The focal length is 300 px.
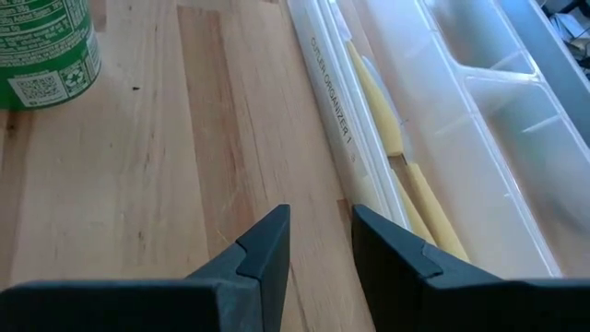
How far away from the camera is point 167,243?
15.1cm

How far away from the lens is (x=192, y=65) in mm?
200

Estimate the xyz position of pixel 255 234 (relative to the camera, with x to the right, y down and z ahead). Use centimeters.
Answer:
(-1.0, 1.8, 7.8)

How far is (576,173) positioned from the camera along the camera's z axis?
249mm

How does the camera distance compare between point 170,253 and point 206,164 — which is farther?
point 206,164

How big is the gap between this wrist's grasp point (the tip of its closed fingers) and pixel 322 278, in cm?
8.1

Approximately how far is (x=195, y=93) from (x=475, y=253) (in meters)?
0.219

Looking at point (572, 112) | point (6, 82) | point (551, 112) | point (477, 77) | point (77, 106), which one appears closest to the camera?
point (6, 82)

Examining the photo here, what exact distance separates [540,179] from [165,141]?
0.319 meters

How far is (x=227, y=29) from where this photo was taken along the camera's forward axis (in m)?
0.225

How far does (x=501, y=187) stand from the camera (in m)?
0.189

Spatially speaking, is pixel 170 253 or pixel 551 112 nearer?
pixel 170 253

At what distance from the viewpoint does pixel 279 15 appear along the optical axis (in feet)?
0.835

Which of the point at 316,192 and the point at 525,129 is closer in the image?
the point at 316,192

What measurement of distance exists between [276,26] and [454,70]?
144 millimetres

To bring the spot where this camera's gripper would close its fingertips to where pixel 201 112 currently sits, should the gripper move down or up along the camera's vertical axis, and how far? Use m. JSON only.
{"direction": "up", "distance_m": 0.052}

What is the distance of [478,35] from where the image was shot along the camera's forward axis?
31.4 cm

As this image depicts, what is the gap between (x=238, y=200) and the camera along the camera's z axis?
175 millimetres

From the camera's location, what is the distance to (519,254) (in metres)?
0.182

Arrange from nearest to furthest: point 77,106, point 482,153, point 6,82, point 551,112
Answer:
point 6,82 < point 77,106 < point 482,153 < point 551,112

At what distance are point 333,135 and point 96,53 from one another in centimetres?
14.7

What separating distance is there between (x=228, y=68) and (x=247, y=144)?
0.198 ft

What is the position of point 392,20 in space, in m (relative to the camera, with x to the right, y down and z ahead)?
(0.086, -0.129, 0.264)

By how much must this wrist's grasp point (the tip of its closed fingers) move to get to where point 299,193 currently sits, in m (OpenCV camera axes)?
(-0.008, -0.001, 0.083)

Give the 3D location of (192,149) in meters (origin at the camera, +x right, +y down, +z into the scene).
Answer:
(-0.061, -0.010, 0.176)

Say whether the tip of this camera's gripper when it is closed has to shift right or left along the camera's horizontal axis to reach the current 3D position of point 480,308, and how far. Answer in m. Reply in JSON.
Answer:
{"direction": "right", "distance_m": 0.017}

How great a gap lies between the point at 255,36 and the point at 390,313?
0.218m
